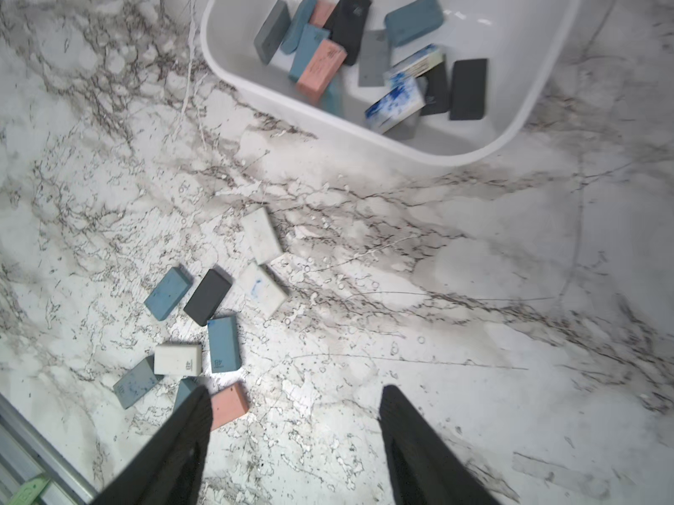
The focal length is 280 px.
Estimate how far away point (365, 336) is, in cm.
24.1
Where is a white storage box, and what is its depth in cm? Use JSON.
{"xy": [517, 32], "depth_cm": 22.1}
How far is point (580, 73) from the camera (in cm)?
22.9
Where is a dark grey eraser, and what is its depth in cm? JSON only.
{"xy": [270, 35], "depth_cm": 26.7}
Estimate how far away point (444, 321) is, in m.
0.229
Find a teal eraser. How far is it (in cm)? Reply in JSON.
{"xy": [222, 328], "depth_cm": 25.9}
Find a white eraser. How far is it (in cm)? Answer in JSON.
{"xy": [258, 230], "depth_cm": 26.0}
